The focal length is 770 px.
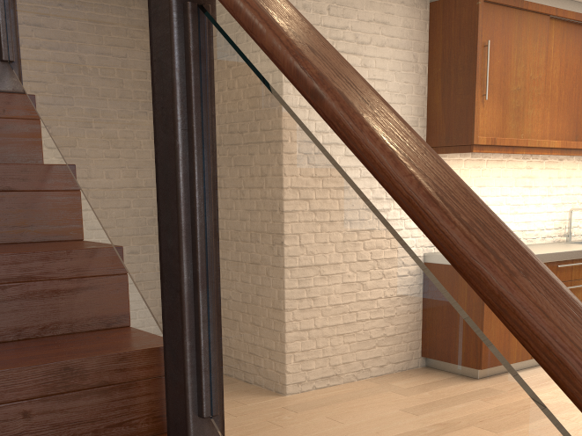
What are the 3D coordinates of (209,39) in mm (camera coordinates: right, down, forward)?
(-135, -295, 1357)

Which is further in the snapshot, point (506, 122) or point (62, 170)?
point (506, 122)

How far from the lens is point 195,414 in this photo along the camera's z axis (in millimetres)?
1418

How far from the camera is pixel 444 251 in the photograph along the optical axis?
881 millimetres

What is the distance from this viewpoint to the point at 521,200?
6618mm

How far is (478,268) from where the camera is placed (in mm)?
841

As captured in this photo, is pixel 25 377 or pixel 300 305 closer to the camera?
pixel 300 305

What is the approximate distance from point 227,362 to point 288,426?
196 millimetres

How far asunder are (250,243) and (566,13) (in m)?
5.49

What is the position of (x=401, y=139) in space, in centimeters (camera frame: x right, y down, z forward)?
(14, -10, 101)

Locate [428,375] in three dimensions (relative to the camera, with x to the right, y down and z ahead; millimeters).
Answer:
(177, 202, 966)

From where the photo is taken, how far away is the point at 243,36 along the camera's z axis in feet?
17.8

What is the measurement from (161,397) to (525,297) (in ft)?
3.20

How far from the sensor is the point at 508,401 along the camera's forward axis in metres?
0.87

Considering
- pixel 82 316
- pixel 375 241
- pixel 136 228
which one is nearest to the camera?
pixel 375 241

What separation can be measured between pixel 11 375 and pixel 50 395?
0.28ft

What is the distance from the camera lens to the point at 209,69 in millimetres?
1364

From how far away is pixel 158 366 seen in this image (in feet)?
5.16

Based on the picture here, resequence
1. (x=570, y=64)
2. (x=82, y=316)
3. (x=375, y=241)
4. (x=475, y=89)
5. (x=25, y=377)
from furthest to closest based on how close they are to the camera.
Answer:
(x=570, y=64)
(x=475, y=89)
(x=82, y=316)
(x=25, y=377)
(x=375, y=241)

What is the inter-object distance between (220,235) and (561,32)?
18.1 ft

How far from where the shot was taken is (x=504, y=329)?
5.61 m

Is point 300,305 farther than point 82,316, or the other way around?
point 82,316

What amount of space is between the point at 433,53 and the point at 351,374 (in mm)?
5022
